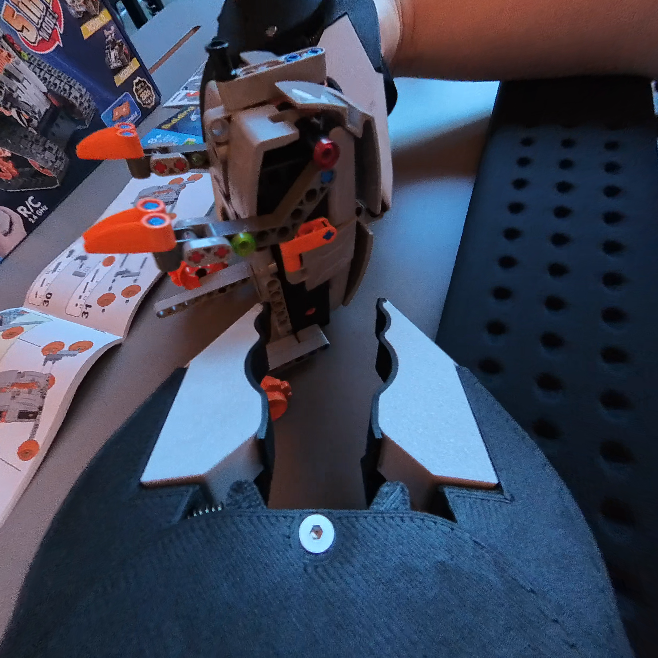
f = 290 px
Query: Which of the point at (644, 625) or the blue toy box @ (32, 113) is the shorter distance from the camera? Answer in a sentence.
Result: The nearer to the camera, of the point at (644, 625) and the blue toy box @ (32, 113), is the point at (644, 625).
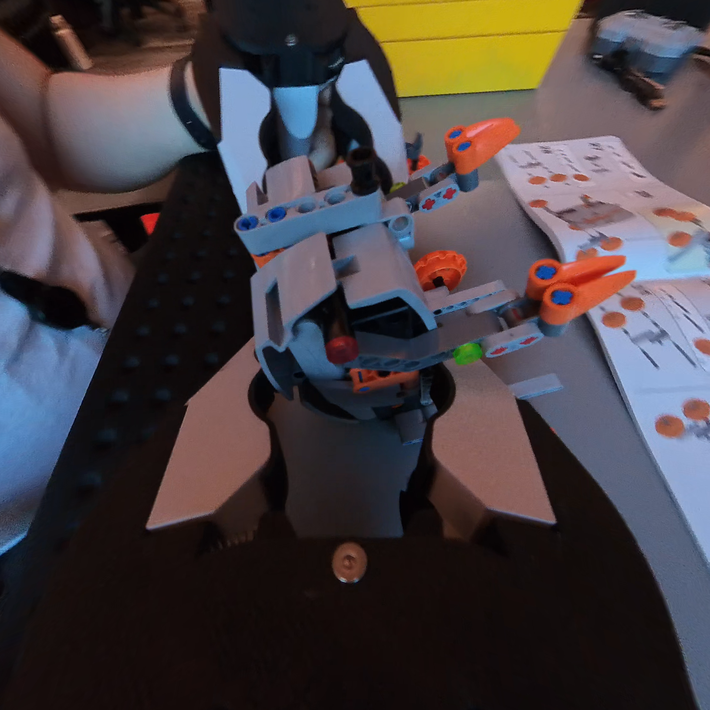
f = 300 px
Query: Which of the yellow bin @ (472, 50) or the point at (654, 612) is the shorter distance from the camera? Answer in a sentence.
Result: The nearer to the camera, of the yellow bin @ (472, 50) and the point at (654, 612), is the point at (654, 612).
